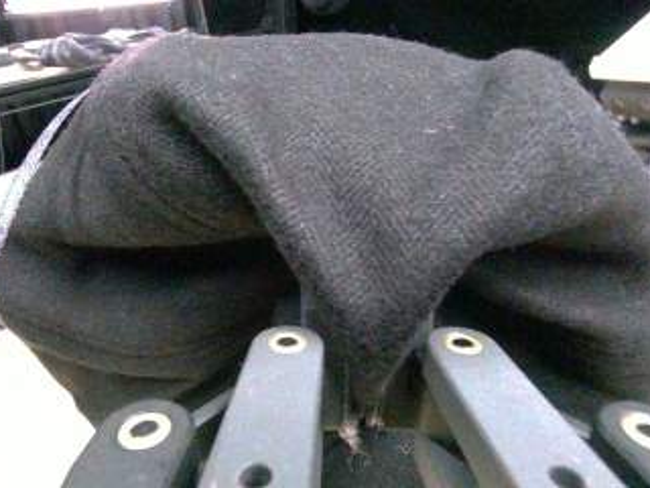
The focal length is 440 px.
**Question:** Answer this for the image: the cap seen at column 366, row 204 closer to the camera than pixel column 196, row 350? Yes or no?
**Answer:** Yes

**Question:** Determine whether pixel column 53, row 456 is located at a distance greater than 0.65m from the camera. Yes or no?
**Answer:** No

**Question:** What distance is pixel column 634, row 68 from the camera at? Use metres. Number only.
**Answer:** 0.324

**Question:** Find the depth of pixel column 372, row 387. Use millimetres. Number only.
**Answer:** 77

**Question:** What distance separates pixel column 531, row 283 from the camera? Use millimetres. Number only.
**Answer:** 84

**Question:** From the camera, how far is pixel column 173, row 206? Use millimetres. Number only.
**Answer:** 74

